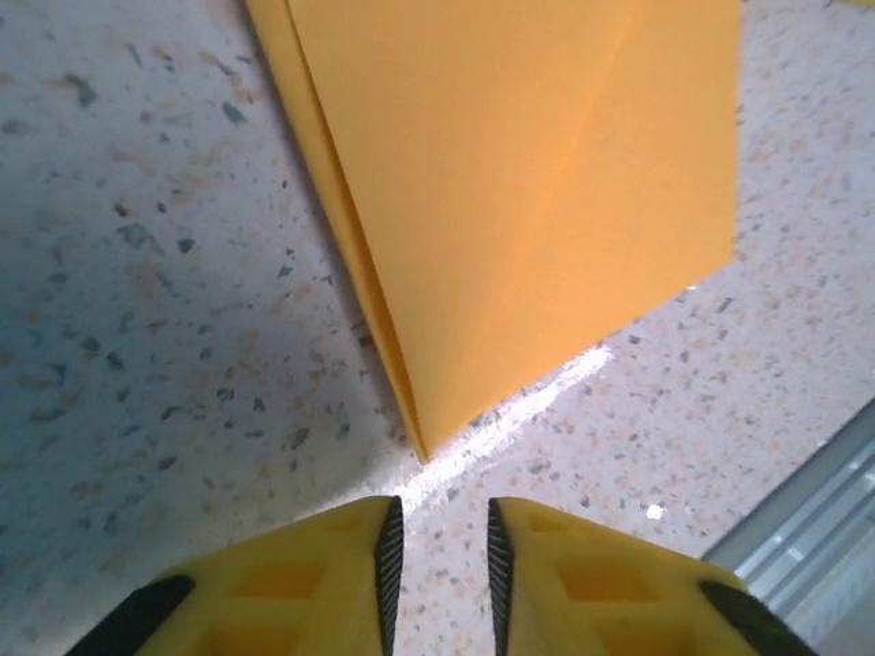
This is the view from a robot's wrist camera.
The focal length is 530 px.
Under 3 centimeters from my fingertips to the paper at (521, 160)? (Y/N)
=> N
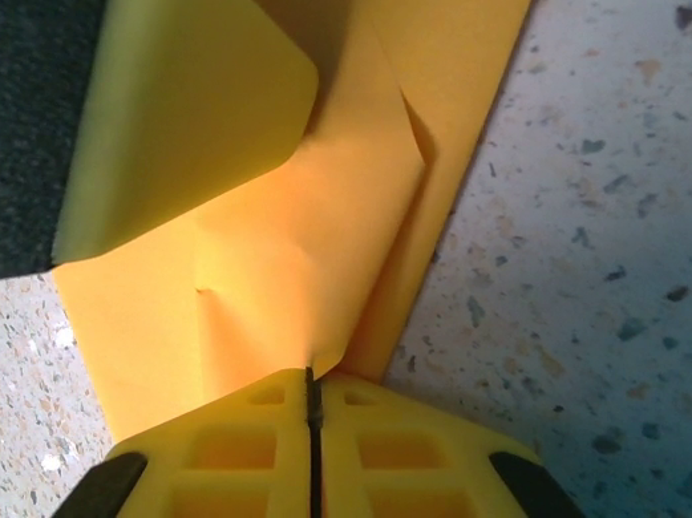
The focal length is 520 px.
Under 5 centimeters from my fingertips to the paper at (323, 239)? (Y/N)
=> Y
